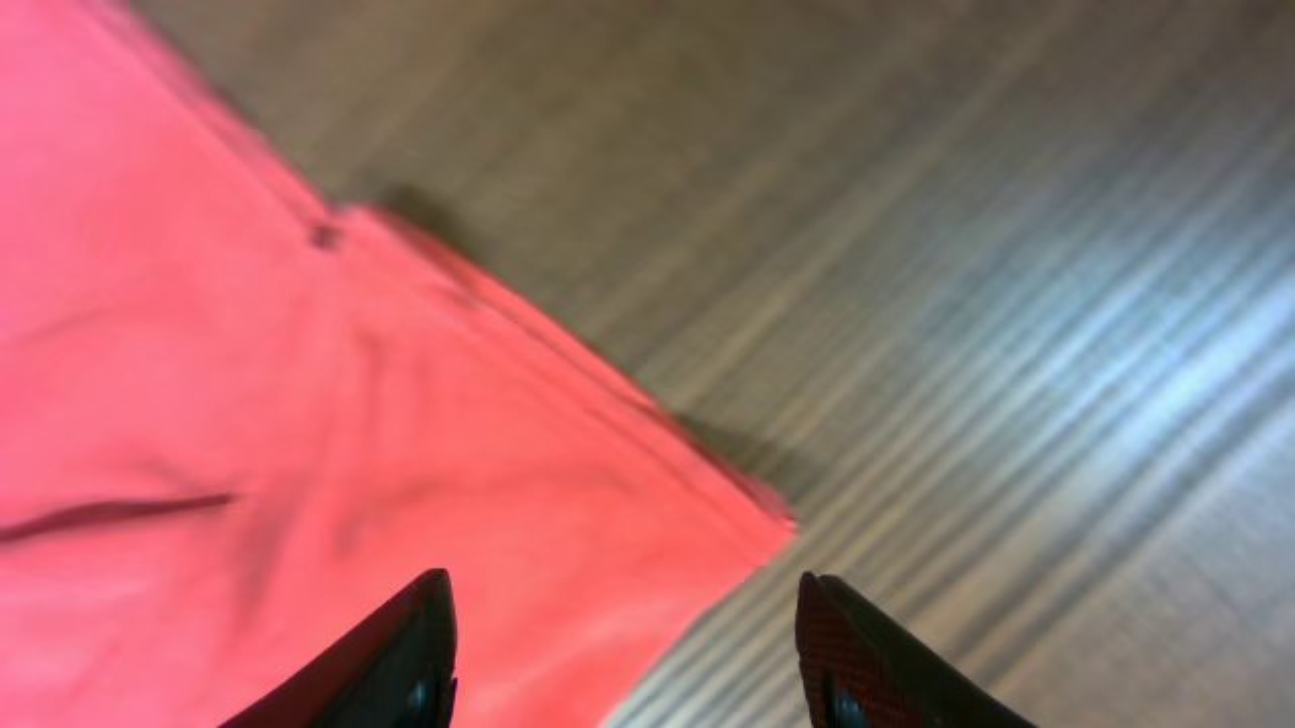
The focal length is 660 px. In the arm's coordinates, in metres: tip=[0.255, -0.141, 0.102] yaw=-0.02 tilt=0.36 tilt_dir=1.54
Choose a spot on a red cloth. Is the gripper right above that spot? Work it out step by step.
Red cloth: at (308, 421)
Where the gripper would land: (641, 447)
Offset right in the image ~ -0.106 m
Offset up in the image ~ 0.008 m
Image right, in the arm's axes = (cos(yaw), sin(yaw)) = (cos(-0.02), sin(-0.02)) = (1.000, -0.020)
Image up, in the arm's axes = (-sin(yaw), cos(yaw)) = (0.020, 1.000)
Move = offset right * image right + offset up * image up = -0.106 * (1.000, -0.020) + 0.008 * (0.020, 1.000) = (-0.106, 0.010) m
Target = tip + move = (0.255, -0.141) + (-0.106, 0.010) = (0.149, -0.131) m
Length of the move = sqrt((-0.106)**2 + 0.010**2) = 0.106 m
Lined up (within 0.02 m)? 0.106 >= 0.02, so no
